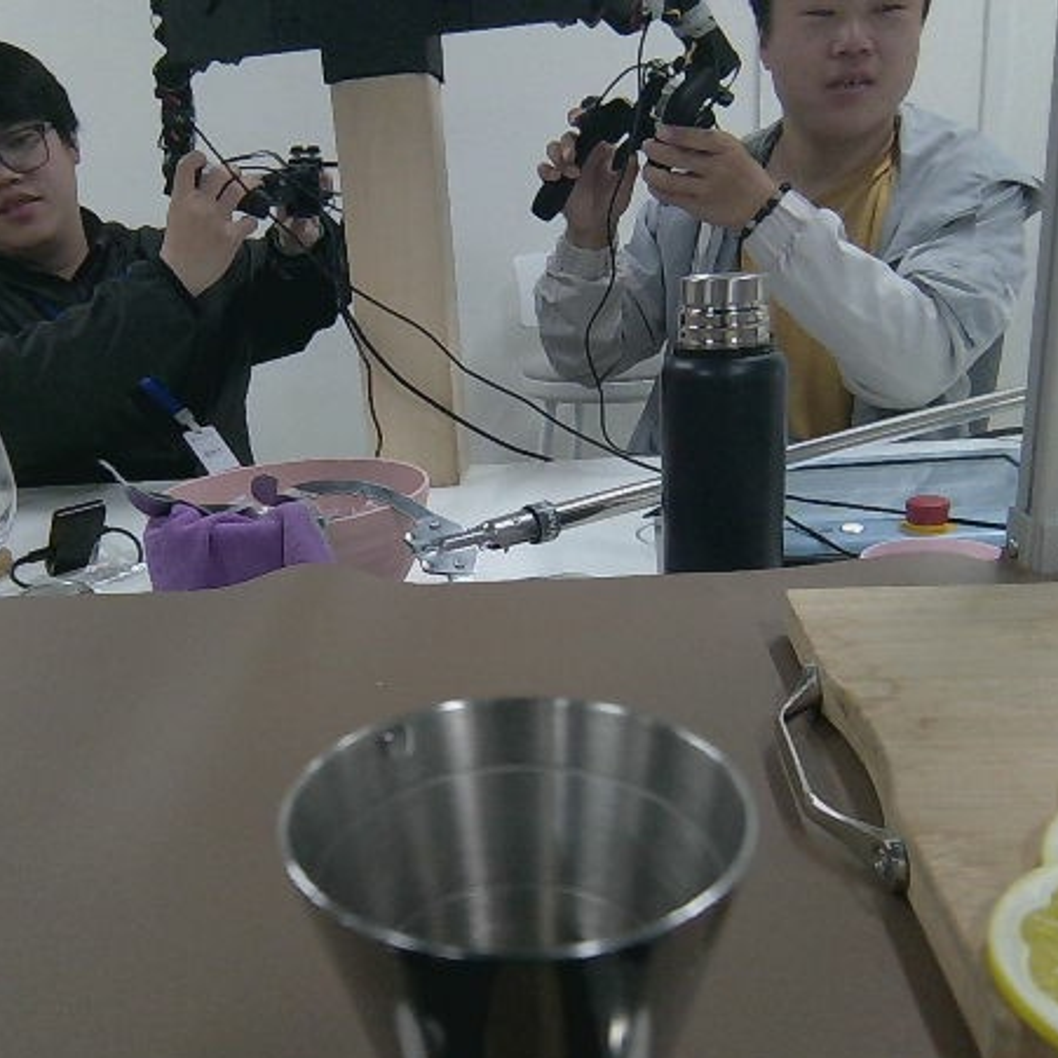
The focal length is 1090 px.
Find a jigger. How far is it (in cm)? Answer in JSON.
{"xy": [517, 869], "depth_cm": 13.6}
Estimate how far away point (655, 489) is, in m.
0.742
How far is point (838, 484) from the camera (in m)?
0.880
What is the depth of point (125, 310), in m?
1.172
